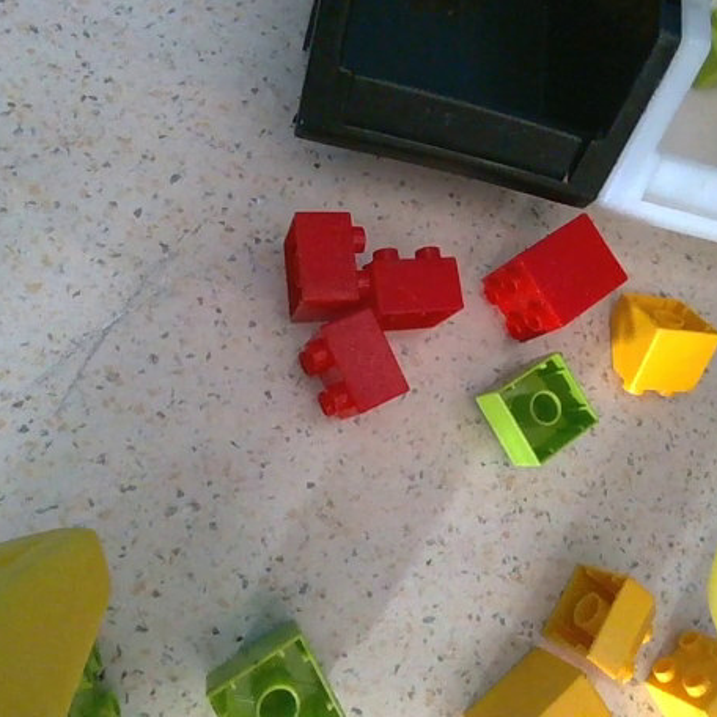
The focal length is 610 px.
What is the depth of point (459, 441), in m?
0.24
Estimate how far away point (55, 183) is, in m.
0.21
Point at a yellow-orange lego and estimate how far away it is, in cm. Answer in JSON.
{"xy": [603, 615], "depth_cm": 21.7}
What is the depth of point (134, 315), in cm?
21.2
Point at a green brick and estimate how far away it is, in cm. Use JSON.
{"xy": [535, 414], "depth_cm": 23.1}
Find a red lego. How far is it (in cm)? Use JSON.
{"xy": [571, 269], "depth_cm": 23.1}
